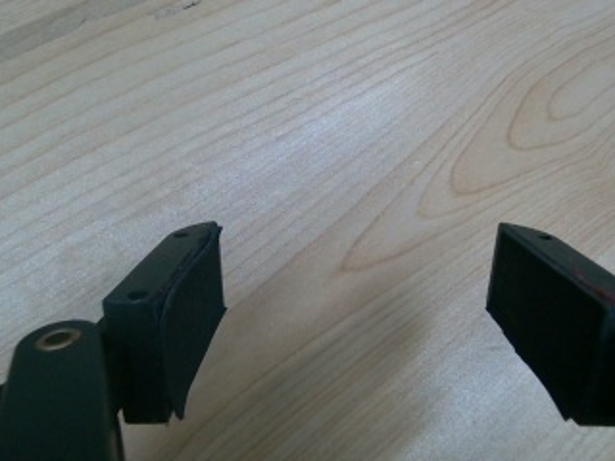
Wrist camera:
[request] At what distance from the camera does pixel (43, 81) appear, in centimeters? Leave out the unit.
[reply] 13.4
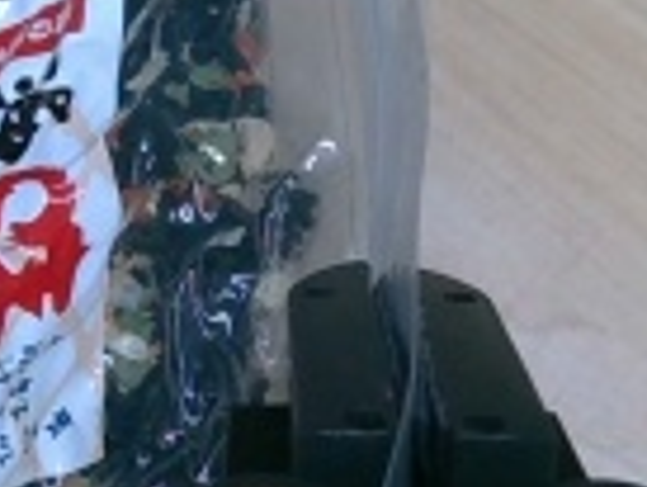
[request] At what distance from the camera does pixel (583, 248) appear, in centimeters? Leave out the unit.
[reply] 22.7
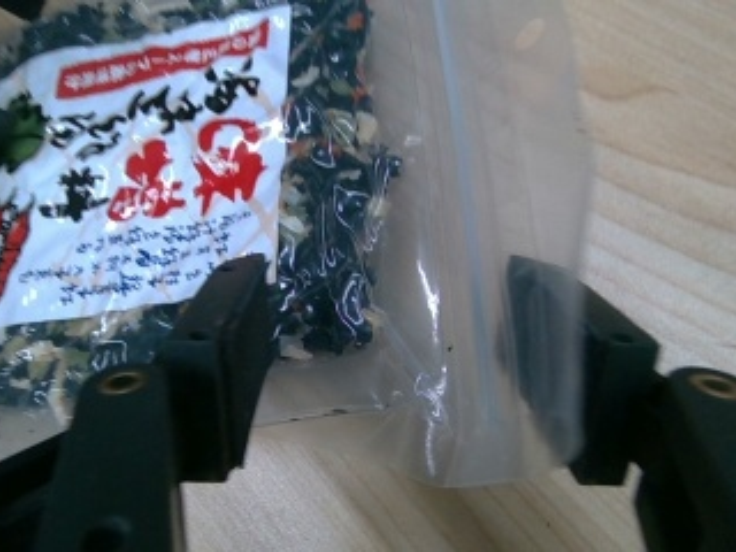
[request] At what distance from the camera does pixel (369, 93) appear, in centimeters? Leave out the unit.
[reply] 13.4
